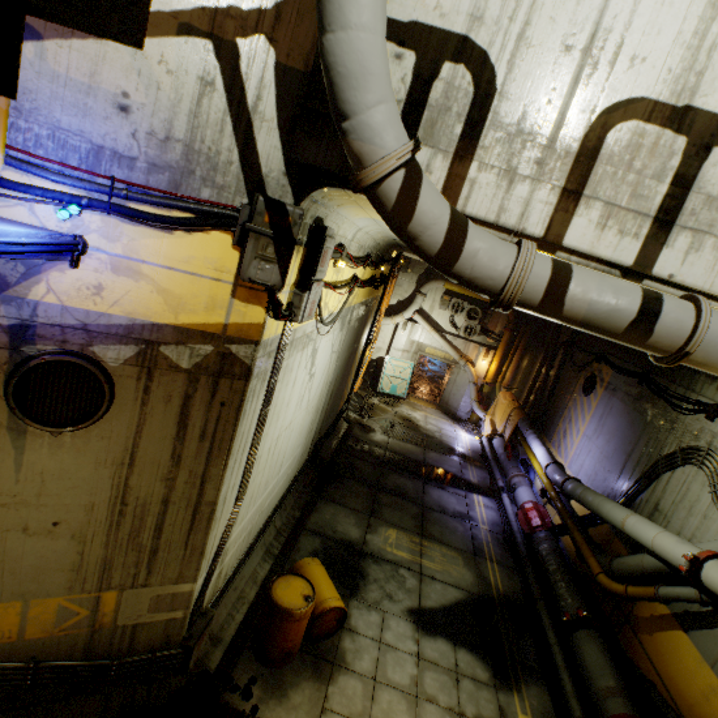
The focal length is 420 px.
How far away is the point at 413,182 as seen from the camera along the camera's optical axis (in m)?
3.28

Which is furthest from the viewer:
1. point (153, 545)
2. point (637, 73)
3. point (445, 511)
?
point (445, 511)

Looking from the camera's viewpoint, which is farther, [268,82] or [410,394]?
[410,394]

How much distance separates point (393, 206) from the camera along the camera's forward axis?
11.0 ft

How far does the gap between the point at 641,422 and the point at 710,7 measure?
10071mm

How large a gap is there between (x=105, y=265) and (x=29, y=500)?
2499 millimetres

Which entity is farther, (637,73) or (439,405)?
(439,405)

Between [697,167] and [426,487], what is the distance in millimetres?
12032

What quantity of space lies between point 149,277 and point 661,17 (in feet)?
16.2

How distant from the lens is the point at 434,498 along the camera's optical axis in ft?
44.1

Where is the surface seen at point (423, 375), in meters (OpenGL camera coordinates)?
(4.43, -1.11, -28.13)

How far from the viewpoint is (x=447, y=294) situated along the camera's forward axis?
21497 millimetres

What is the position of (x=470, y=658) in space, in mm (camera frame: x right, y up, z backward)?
(2181, -5813, -8038)

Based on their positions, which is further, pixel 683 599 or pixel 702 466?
pixel 702 466

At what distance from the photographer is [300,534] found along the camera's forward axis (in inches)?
392

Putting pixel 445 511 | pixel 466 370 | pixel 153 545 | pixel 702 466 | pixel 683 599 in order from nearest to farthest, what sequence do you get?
1. pixel 153 545
2. pixel 683 599
3. pixel 702 466
4. pixel 445 511
5. pixel 466 370

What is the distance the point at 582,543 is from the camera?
9.89 m

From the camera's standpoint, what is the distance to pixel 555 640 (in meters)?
8.70

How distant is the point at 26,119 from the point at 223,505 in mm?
4371

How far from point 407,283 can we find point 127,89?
19.0 meters

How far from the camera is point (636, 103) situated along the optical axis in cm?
353

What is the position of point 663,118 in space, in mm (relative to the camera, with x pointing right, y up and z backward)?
(2626, 2069, -3513)

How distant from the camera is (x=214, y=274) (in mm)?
4205
